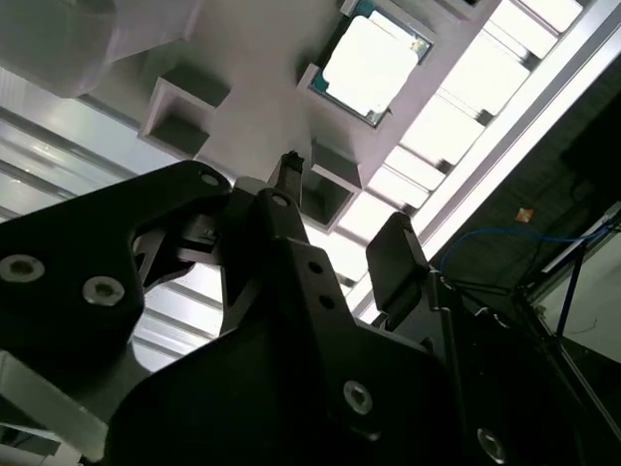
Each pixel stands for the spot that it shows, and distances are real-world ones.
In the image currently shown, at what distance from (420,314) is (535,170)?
120.3 centimetres

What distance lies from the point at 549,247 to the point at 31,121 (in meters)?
1.384

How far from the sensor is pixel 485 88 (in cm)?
24.3

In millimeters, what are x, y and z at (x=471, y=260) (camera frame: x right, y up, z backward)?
(535, -92, -1308)

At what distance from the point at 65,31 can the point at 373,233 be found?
9.45 inches

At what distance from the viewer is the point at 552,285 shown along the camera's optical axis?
3.901 feet

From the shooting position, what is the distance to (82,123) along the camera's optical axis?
0.850 feet

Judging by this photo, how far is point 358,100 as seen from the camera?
23.0 cm

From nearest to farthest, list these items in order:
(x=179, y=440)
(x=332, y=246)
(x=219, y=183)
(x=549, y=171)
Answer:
1. (x=179, y=440)
2. (x=219, y=183)
3. (x=332, y=246)
4. (x=549, y=171)

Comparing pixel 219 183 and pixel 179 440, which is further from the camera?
pixel 219 183

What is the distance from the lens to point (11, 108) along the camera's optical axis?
253 millimetres

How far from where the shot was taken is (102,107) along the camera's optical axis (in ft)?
0.827

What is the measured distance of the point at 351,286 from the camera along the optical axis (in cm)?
33.4

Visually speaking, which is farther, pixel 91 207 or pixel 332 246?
pixel 332 246

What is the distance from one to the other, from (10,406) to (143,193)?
0.051 metres

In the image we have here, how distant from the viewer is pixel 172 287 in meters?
0.347

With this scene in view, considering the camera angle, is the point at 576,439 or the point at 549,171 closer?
the point at 576,439

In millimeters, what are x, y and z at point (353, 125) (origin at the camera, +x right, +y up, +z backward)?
(27, 68, -250)

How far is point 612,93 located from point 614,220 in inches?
13.63

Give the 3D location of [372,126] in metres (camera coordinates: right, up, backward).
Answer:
(0.038, 0.065, -0.240)

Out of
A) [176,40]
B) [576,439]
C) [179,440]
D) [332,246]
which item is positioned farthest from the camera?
[332,246]

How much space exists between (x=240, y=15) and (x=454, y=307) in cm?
19.5

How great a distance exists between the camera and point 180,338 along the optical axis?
38.7 centimetres
